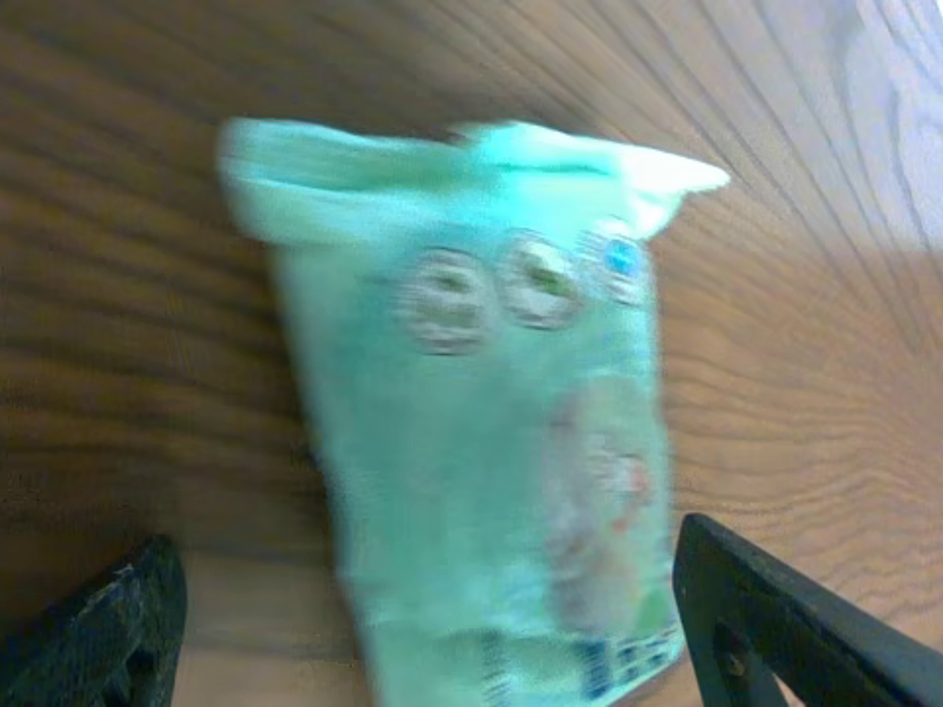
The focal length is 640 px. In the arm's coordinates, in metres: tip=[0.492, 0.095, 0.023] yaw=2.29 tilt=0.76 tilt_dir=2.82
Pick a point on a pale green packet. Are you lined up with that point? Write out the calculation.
Pale green packet: pixel (462, 252)
Where the gripper would land if lowered vertically: (368, 562)
Error right in the picture ≈ 0.004 m
Error up in the picture ≈ 0.048 m
Picture right, in the arm's axes = (cos(yaw), sin(yaw)) = (cos(2.29), sin(2.29)) = (-0.659, 0.752)
Picture up, in the arm's axes = (-sin(yaw), cos(yaw)) = (-0.752, -0.659)
Move = error right × picture right + error up × picture up = 0.004 × (-0.659, 0.752) + 0.048 × (-0.752, -0.659) = (-0.039, -0.029) m
New position = tip + move = (0.492, 0.095) + (-0.039, -0.029) = (0.453, 0.066) m
Length of the move = √((-0.039)² + (-0.029)²) = 0.049 m
Lined up (within 0.02 m)? 0.049 ≥ 0.02, so no
